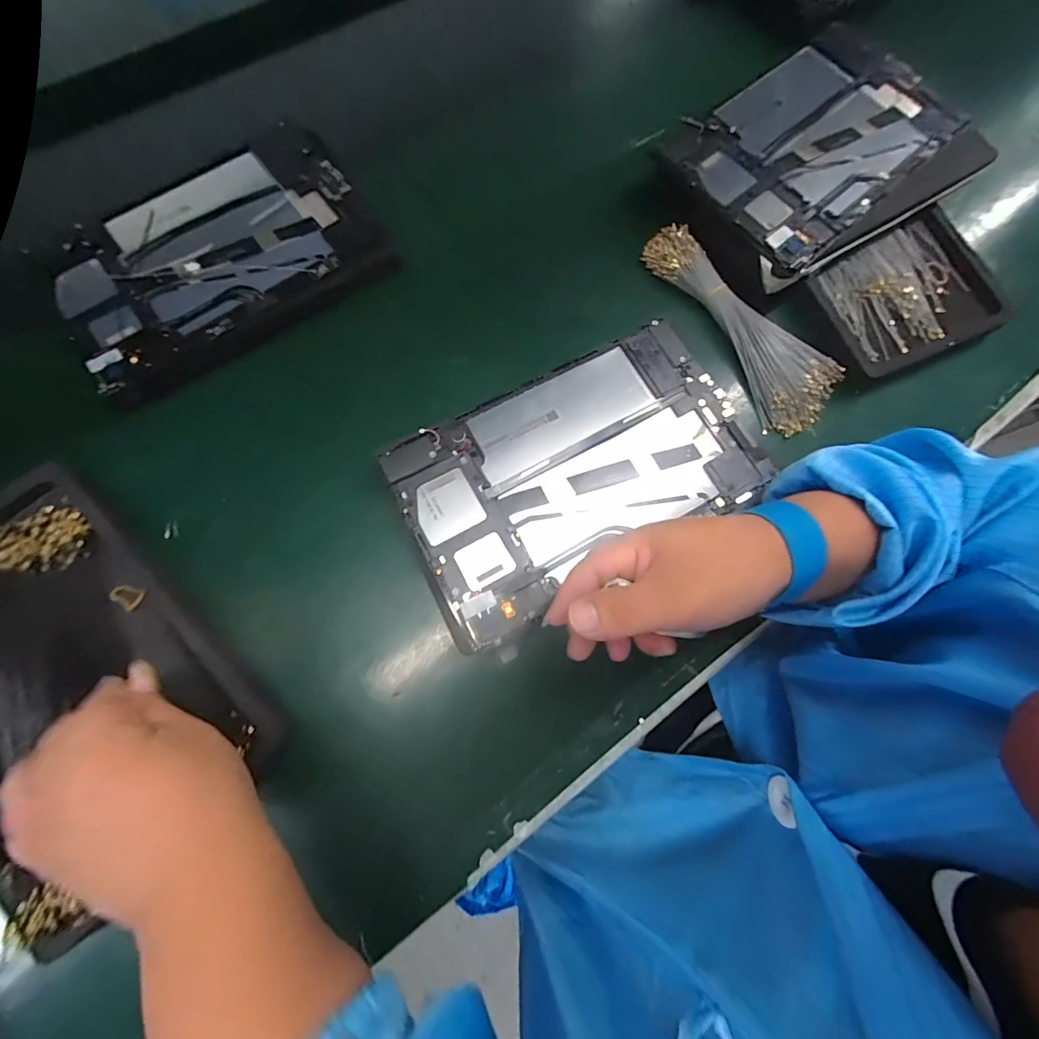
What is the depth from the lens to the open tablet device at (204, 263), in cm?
34.3
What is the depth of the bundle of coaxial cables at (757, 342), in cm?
35.7
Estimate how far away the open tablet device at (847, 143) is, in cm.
36.4
